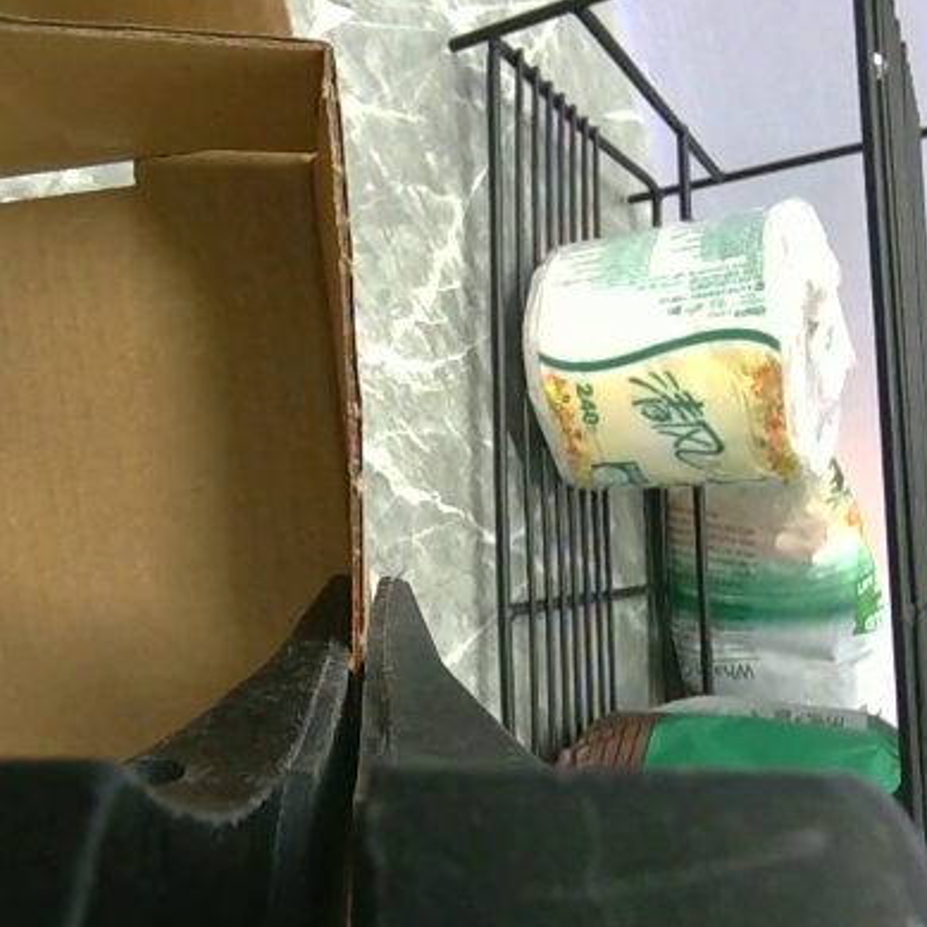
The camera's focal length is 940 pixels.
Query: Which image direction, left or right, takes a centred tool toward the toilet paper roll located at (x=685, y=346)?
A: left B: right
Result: B: right
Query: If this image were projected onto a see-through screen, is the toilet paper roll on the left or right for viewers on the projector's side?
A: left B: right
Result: B: right
